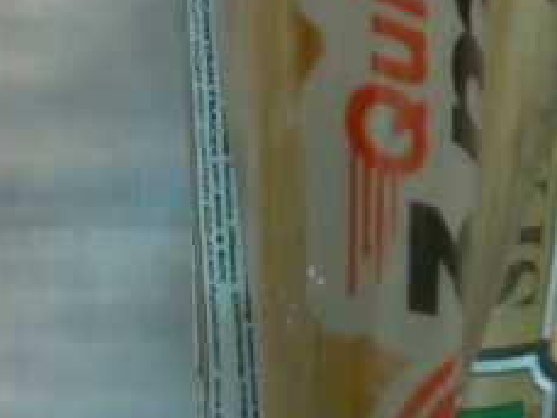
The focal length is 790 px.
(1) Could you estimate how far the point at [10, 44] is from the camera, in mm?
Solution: Around 125 millimeters
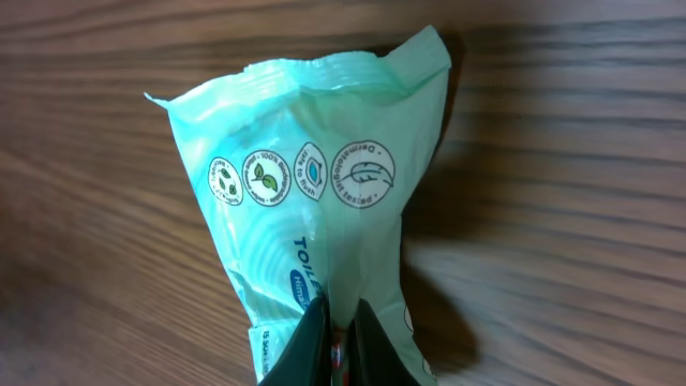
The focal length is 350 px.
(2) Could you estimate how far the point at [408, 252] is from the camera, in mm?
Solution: Around 110 millimeters
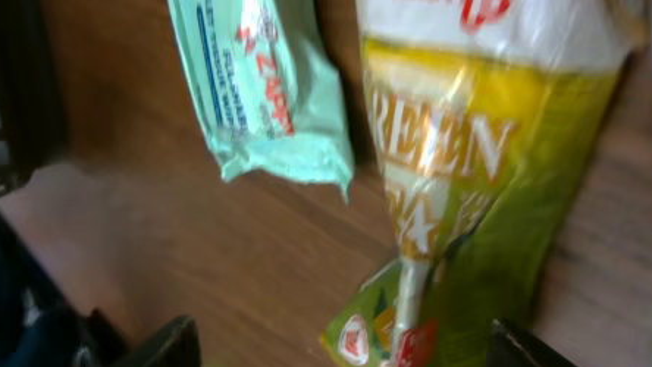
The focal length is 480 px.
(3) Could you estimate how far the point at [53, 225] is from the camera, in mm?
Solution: Around 534 millimeters
